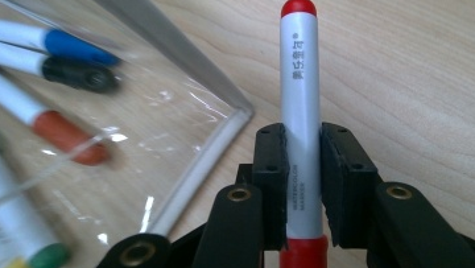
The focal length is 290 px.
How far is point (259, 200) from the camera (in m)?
0.069
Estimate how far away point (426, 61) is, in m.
0.153
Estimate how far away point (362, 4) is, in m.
0.168
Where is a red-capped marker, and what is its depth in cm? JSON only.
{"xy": [302, 260], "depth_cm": 8.9}
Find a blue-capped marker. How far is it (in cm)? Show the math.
Position in the image: (54, 41)
Edge pixels: (54, 54), (60, 31)
Size in pixels = sqrt((60 - 54)**2 + (54 - 31)**2) = 24 px
Physical size ~ 1.5 cm
Depth = focal length * physical size / size in pixels = 290 * 1.5 / 24 = 18.1 cm
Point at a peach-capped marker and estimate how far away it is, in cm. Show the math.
Position in the image: (50, 126)
Edge pixels: (38, 135), (55, 110)
Size in pixels = sqrt((55 - 38)**2 + (135 - 110)**2) = 30 px
Physical size ~ 1.7 cm
Depth = focal length * physical size / size in pixels = 290 * 1.7 / 30 = 16.4 cm
